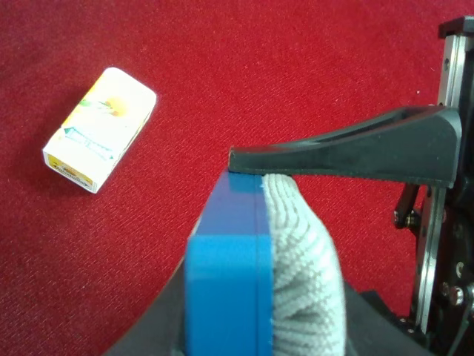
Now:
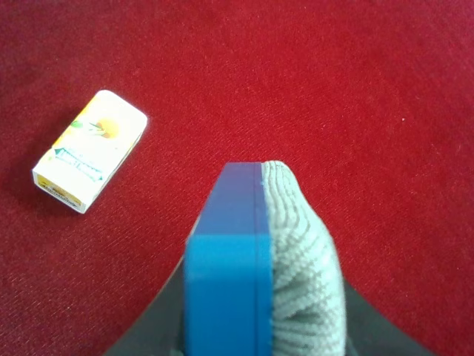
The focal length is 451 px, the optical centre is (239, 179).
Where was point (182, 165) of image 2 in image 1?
[193, 143]
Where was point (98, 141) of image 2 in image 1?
[108, 119]
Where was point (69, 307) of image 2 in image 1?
[84, 286]
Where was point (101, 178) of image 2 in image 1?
[111, 157]
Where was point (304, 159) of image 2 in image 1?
[316, 134]
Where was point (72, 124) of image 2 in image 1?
[80, 103]
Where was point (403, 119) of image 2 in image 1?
[418, 92]
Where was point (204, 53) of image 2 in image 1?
[213, 27]
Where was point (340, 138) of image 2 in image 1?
[353, 112]
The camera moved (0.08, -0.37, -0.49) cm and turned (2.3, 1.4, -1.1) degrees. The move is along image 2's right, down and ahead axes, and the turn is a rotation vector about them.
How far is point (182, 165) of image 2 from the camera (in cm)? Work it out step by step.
In image 1: (193, 143)
Lens distortion: small
Corrected for the turn = (193, 143) rotated by (-2.3, -1.4, 1.1) degrees = (182, 160)
Disparity in y = 160 - 165 = -5 px, too small to triangulate
Depth ~ 38.1 cm
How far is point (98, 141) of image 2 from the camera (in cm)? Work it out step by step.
In image 1: (108, 119)
Lens distortion: small
Corrected for the turn = (108, 119) rotated by (-2.3, -1.4, 1.1) degrees = (98, 134)
Disparity in y = 134 - 141 = -7 px, too small to triangulate
Depth ~ 31.7 cm
